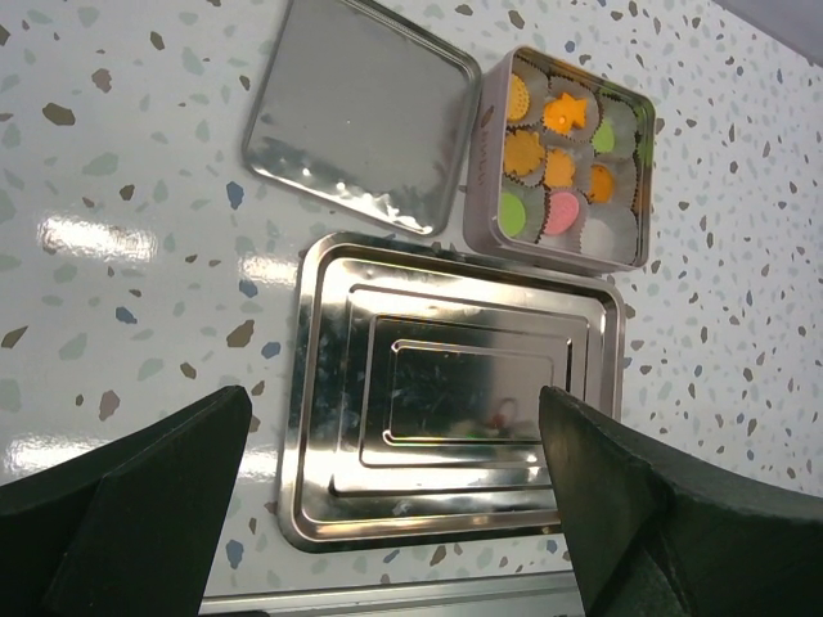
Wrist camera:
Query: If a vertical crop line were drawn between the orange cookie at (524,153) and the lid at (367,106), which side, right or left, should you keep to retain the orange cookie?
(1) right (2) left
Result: 1
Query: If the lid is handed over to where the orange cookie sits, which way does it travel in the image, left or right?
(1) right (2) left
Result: 1
